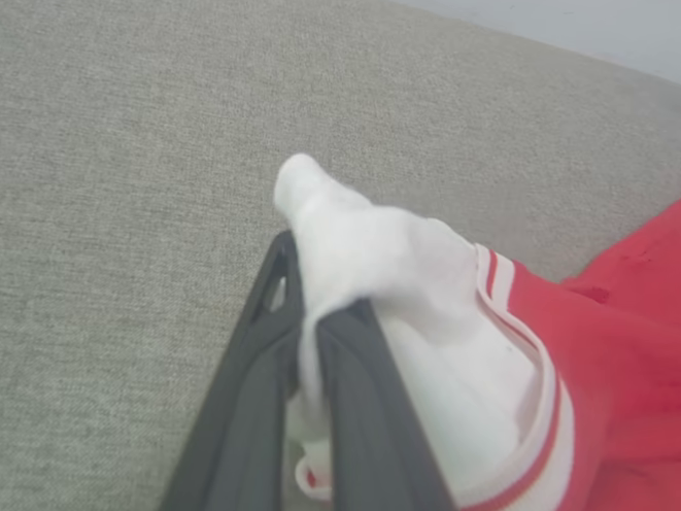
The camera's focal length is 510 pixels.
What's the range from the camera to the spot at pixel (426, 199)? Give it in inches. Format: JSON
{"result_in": 9.4}
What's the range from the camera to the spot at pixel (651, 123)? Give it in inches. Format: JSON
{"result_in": 14.4}
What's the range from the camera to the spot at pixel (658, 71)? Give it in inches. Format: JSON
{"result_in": 25.6}
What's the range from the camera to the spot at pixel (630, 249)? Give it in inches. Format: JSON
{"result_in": 10.1}
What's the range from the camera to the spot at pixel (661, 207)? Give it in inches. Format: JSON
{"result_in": 11.7}
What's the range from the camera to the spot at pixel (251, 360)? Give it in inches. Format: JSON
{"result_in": 2.9}
